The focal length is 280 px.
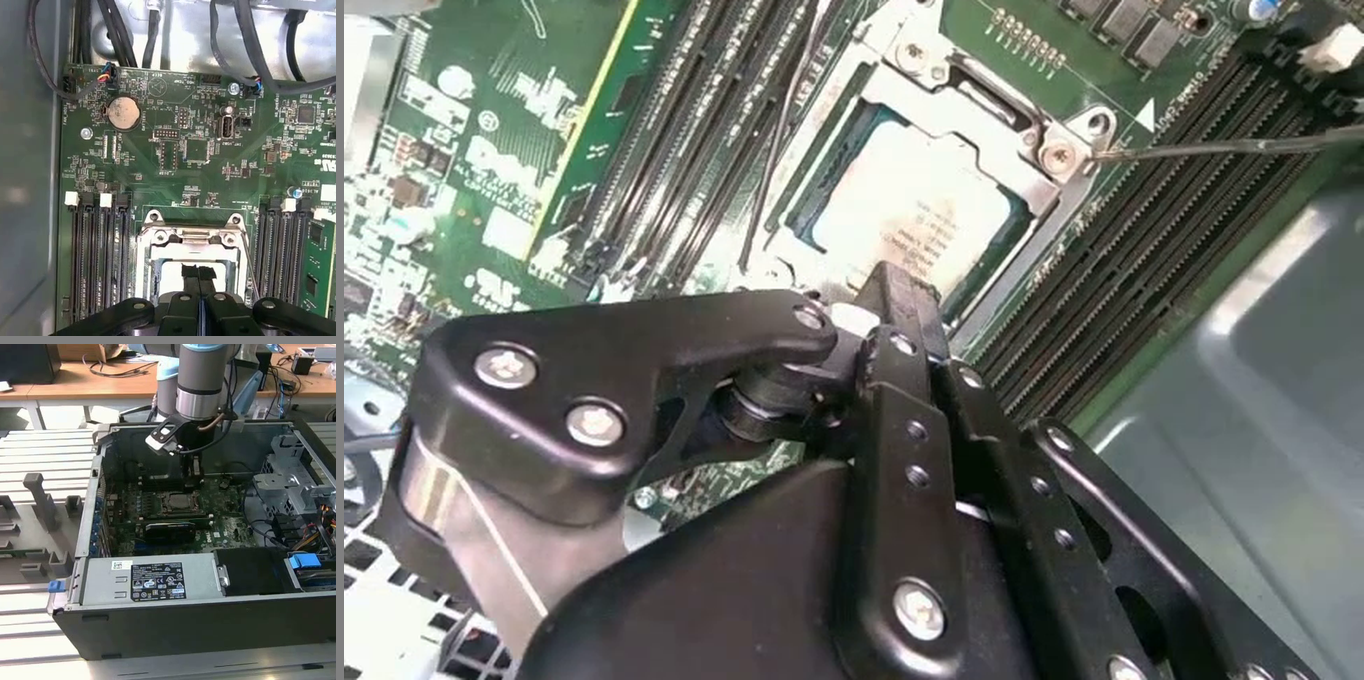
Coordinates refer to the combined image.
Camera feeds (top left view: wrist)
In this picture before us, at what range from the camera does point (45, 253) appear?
0.174 meters

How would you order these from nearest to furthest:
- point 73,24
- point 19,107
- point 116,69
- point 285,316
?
1. point 285,316
2. point 19,107
3. point 116,69
4. point 73,24

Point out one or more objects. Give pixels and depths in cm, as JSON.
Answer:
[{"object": "green motherboard", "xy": [189, 160], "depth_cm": 18.8}]

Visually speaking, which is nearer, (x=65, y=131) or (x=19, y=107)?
(x=19, y=107)

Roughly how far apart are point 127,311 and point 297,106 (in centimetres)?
16.5

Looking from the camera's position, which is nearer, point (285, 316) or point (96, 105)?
point (285, 316)

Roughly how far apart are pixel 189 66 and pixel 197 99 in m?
0.030

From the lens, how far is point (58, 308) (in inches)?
7.52

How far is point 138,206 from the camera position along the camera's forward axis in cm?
18.9

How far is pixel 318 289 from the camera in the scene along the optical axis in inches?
6.70

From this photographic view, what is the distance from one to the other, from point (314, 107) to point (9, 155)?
18.7 cm

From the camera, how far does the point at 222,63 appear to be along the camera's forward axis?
139 millimetres

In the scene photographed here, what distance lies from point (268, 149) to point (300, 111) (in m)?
0.035

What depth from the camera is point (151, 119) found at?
186 millimetres

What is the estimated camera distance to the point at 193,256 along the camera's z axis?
0.184 m

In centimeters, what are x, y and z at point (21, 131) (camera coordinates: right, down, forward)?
(-7.1, -1.8, 13.9)

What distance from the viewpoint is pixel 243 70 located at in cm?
19.8

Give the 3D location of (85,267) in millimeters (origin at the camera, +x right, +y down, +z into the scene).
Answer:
(-56, 67, 188)
